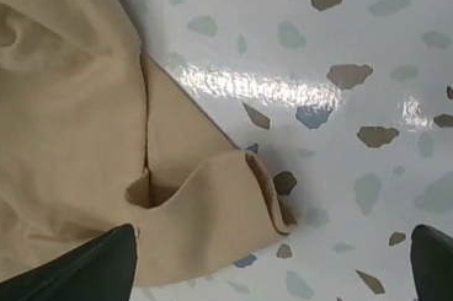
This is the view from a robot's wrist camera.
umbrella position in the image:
Not in this picture.
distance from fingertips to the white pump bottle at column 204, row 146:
No white pump bottle visible.
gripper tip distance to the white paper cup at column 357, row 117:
Can't see any white paper cup.
